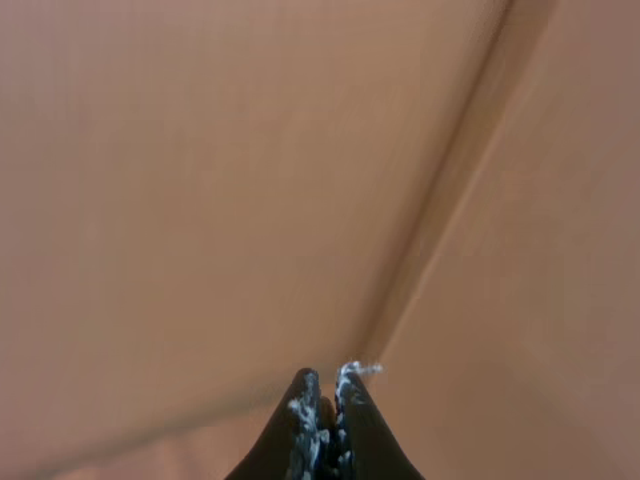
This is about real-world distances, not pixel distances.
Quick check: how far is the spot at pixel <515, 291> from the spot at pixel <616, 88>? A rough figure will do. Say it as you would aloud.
Twenty-one centimetres.
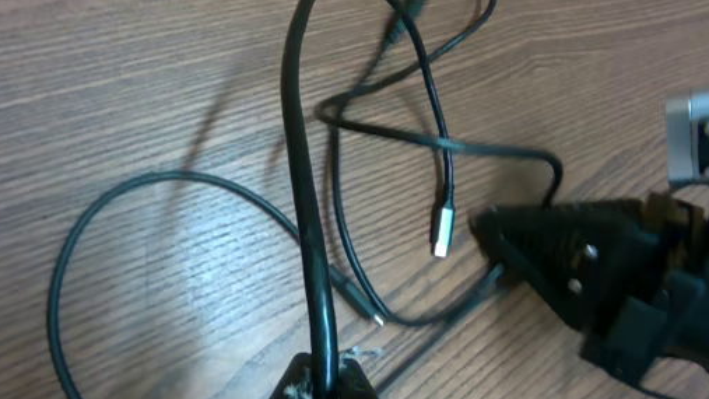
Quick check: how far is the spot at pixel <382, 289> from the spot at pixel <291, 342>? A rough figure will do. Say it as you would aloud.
Six centimetres.
